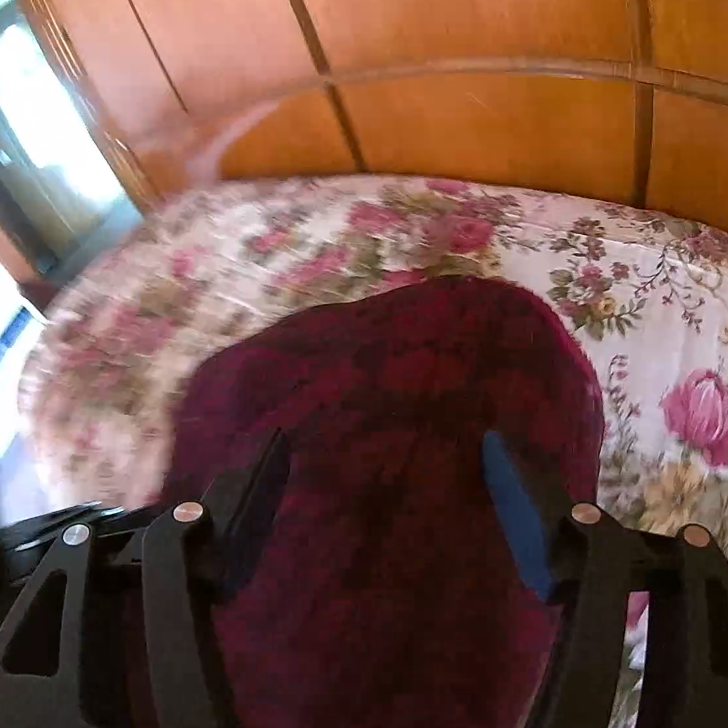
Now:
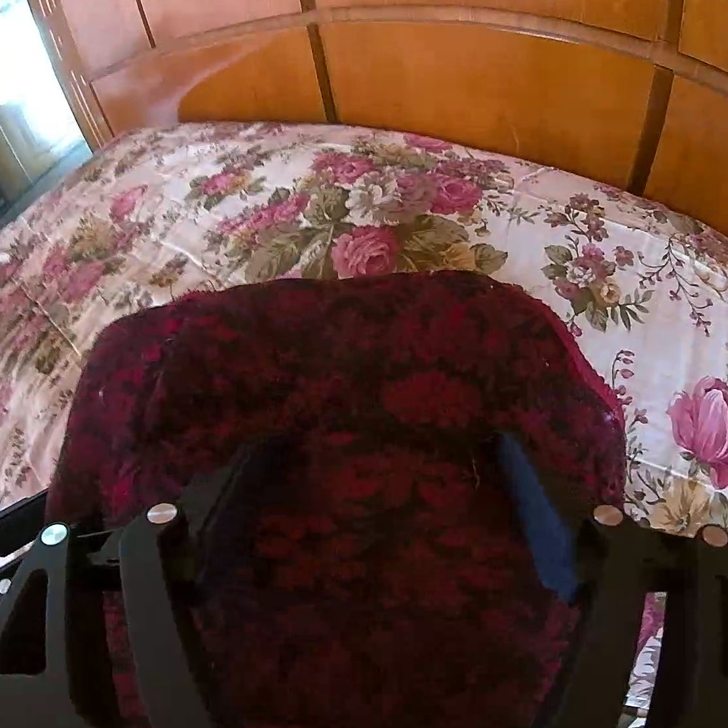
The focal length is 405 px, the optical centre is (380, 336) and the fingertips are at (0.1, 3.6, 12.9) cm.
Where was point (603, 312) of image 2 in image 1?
[600, 323]
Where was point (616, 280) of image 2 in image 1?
[612, 294]
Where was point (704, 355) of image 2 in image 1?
[696, 350]
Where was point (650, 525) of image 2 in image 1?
[642, 509]
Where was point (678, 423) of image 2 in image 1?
[670, 413]
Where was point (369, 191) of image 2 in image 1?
[398, 239]
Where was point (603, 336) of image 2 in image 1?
[600, 345]
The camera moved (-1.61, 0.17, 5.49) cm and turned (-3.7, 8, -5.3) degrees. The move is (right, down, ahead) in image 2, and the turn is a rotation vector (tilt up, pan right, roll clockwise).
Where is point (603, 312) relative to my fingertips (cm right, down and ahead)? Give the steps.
Same point in image 1: (600, 323)
Lens distortion: significant, but it mostly cancels in the depth
Without the rotation = (600, 323) rotated by (3.7, -8, 5.3) degrees = (533, 315)
Shift in x = 533 - 603 = -70 px
Pixels from centre = 533 - 380 = 153 px
Depth = (focal length * move right - pixels from centre * move ahead) / shift = (405 * (-1.61) - 153 * 5.49) / (-70) = (-652.05 - 839.97) / (-70) = -1492.02 / (-70) = 21.3 cm
Right of the camera ~ 13.2 cm
Down from the camera ~ -1.4 cm
From the fingertips = (right, down, depth) - fingertips = (13.2, -1.4, 21.3) - (0.1, 3.6, 12.9) = (13.1, -5.0, 8.4) cm
Would closing now pinch that exact spot? no
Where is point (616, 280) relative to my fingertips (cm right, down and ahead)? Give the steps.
Same point in image 1: (612, 294)
Lens distortion: significant, but it mostly cancels in the depth
Without the rotation = (612, 294) rotated by (3.7, -8, 5.3) degrees = (547, 289)
Shift in x = 547 - 616 = -69 px
Pixels from centre = 547 - 380 = 167 px
Depth = (focal length * move right - pixels from centre * move ahead) / shift = (405 * (-1.61) - 167 * 5.49) / (-69) = (-652.05 - 916.83) / (-69) = -1568.88 / (-69) = 22.7 cm
Right of the camera ~ 15.2 cm
Down from the camera ~ -3.6 cm
From the fingertips = (right, down, depth) - fingertips = (15.2, -3.6, 22.7) - (0.1, 3.6, 12.9) = (15.1, -7.2, 9.8) cm
Would closing now pinch that exact spot? no
